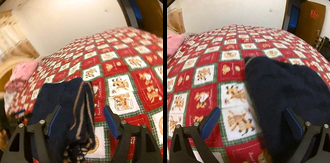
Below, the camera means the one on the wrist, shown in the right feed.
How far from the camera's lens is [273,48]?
370mm

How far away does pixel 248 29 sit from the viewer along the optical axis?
0.745 metres

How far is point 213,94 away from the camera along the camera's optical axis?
18.5cm

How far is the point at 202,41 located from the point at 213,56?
35.8cm

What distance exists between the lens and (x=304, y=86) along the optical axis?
14.4 centimetres

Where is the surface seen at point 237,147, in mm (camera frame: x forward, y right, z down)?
(105, -24, 127)

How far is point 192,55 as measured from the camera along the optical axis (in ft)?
1.051

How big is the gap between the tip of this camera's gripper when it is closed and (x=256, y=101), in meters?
0.022

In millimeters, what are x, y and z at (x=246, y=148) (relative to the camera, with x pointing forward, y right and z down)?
(106, -5, 129)

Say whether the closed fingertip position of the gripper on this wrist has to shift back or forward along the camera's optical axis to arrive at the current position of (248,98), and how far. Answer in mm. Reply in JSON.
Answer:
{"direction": "forward", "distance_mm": 59}

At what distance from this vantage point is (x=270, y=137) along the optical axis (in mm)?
97

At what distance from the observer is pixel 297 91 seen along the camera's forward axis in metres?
0.131

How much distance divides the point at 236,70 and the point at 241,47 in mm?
182

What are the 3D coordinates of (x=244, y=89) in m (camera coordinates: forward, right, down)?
(0.206, -0.011, 0.020)

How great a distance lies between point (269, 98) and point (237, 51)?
277mm

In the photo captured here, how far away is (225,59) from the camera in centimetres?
28.0

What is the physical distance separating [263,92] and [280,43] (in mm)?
441

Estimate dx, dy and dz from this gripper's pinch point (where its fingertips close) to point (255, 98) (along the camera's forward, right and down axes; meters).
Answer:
(0.024, 0.009, -0.008)

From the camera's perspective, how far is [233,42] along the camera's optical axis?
1.365 feet

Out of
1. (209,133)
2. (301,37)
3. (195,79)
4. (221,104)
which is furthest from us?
(301,37)

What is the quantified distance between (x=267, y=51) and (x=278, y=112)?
31.5cm

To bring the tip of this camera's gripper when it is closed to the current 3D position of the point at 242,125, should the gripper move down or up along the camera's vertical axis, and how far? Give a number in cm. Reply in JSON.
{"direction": "down", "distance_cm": 5.0}

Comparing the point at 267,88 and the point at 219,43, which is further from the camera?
the point at 219,43

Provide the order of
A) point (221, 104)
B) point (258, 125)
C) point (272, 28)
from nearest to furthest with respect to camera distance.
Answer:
point (258, 125) → point (221, 104) → point (272, 28)

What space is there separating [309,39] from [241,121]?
2.693 meters

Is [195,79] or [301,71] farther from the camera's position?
[195,79]

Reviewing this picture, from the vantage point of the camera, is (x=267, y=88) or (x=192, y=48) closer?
(x=267, y=88)
